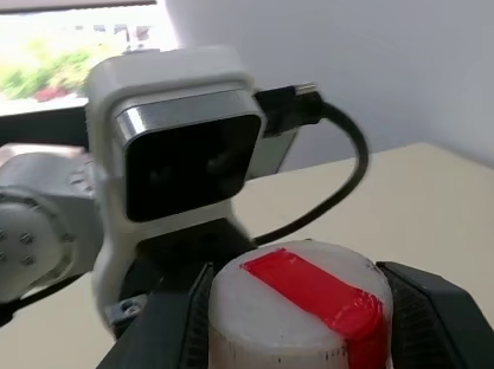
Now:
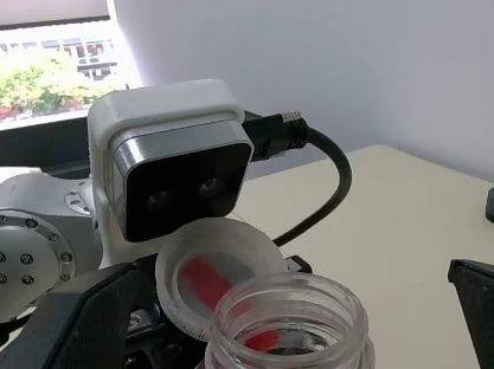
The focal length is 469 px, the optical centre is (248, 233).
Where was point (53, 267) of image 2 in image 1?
[54, 248]
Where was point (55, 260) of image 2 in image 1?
[55, 241]
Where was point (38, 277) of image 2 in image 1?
[38, 257]
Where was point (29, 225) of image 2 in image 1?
[28, 204]
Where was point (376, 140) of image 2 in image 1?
[421, 137]
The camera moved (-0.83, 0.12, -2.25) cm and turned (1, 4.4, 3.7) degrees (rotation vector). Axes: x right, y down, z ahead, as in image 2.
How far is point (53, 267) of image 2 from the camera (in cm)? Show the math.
In image 1: (54, 248)
Lens distortion: small
With the camera's turn undone = (54, 248) rotated by (-1, -4.4, -3.7) degrees = (12, 271)
Disparity in x = 12 − 53 = -41 px
Pixels from centre = 12 − 248 = -236 px
Depth = (focal length × move right − pixels from centre × move ahead) ÷ disparity = (469 × (-0.83) − (-236) × (-2.25)) ÷ (-41) = (-389.27 − 531) ÷ (-41) = -920.27 ÷ (-41) = 22.4 cm
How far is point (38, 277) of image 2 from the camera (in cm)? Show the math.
In image 1: (38, 257)
Lens distortion: small
With the camera's turn undone = (38, 257) rotated by (-1, -4.4, -3.7) degrees = (-5, 282)
Disparity in x = -5 − 38 = -43 px
Pixels from centre = -5 − 248 = -253 px
Depth = (focal length × move right − pixels from centre × move ahead) ÷ disparity = (469 × (-0.83) − (-253) × (-2.25)) ÷ (-43) = (-389.27 − 569.25) ÷ (-43) = -958.52 ÷ (-43) = 22.3 cm
